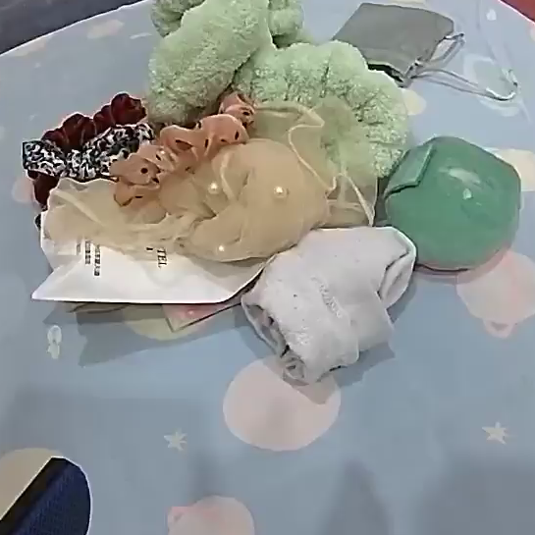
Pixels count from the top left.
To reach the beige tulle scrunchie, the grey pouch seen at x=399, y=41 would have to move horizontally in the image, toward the left.
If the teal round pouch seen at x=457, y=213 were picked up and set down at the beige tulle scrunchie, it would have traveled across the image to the left.
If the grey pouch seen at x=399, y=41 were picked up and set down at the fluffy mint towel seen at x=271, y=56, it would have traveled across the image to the left.
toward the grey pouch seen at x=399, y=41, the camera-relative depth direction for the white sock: farther
